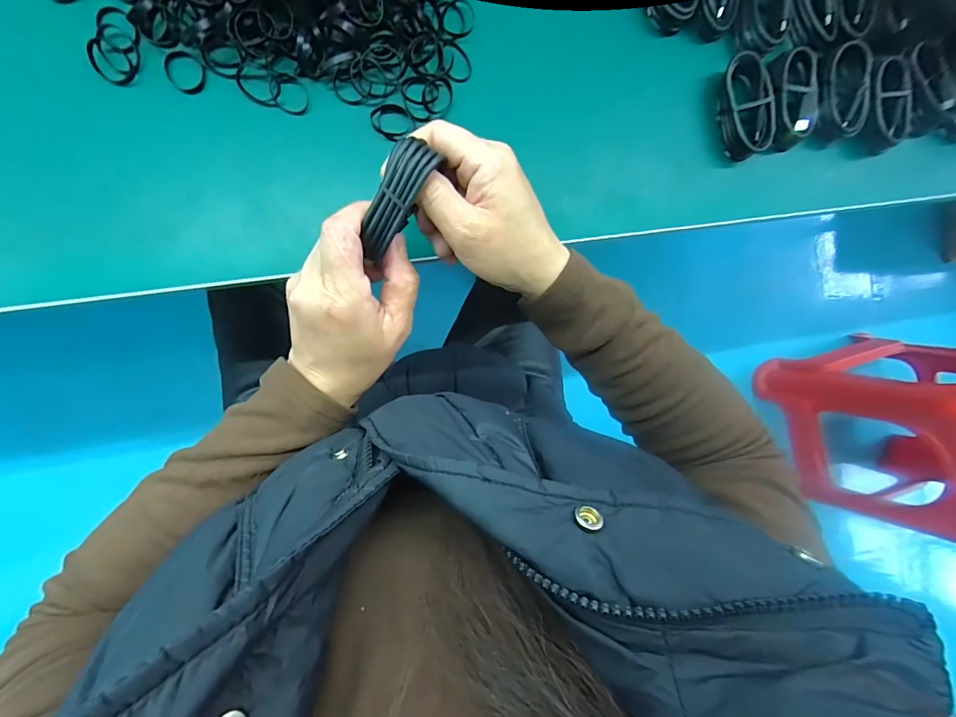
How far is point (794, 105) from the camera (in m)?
0.350
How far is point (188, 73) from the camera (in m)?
0.302
